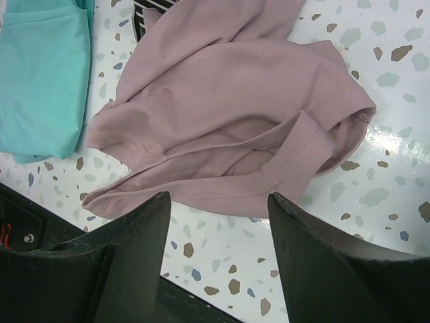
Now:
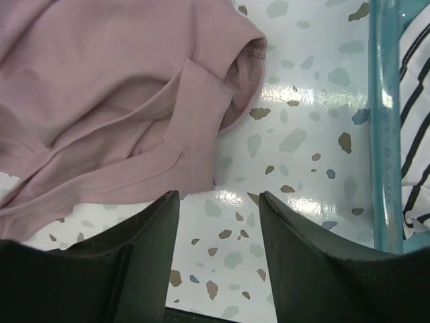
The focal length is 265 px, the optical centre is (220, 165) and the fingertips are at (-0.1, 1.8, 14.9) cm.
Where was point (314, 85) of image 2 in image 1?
[406, 153]
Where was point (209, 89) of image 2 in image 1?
[316, 140]
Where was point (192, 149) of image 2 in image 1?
[287, 185]
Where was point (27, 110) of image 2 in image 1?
[162, 122]
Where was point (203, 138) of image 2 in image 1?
[299, 178]
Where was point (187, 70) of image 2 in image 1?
[301, 120]
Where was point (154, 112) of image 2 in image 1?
[258, 145]
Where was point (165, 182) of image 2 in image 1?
[252, 204]
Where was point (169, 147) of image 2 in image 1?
[266, 177]
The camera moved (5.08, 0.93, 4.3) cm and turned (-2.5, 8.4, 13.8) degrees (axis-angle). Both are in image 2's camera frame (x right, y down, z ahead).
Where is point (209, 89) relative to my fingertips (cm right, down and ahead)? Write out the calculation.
In image 1: (316, 140)
Lens distortion: small
With the camera's turn undone = (316, 140) rotated by (2.5, -8.4, -13.8) degrees = (265, 113)
Parallax in x = 265 - 209 = 56 px
Pixels from centre = 265 - 220 = 45 px
Depth = (focal length * move right - pixels from centre * move ahead) / parallax = (265 * 5.08 - 45 * 4.3) / 56 = (1346.2 - 193.5) / 56 = 1152.7 / 56 = 20.6 cm
Right of the camera = (x - centre x) * depth / focal length = (209 - 220) * 20.6 / 265 = -0.9 cm
Down from the camera = (y - centre y) * depth / focal length = (89 - 165) * 20.6 / 265 = -5.9 cm
Offset = (right, down, depth) - fingertips = (-0.9, -5.9, 20.6) - (-0.1, 1.8, 14.9) = (-0.8, -7.7, 5.7) cm
Between the fingers? no
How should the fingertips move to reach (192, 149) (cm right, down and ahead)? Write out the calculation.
In image 1: (287, 185)
Lens distortion: small
With the camera's turn undone = (287, 185) rotated by (2.5, -8.4, -13.8) degrees = (249, 162)
Parallax in x = 249 - 192 = 57 px
Pixels from centre = 249 - 220 = 29 px
Depth = (focal length * move right - pixels from centre * move ahead) / parallax = (265 * 5.08 - 29 * 4.3) / 57 = (1346.2 - 124.7) / 57 = 1221.5 / 57 = 21.4 cm
Right of the camera = (x - centre x) * depth / focal length = (192 - 220) * 21.4 / 265 = -2.3 cm
Down from the camera = (y - centre y) * depth / focal length = (149 - 165) * 21.4 / 265 = -1.3 cm
Offset = (right, down, depth) - fingertips = (-2.3, -1.3, 21.4) - (-0.1, 1.8, 14.9) = (-2.2, -3.1, 6.5) cm
Between the fingers? no
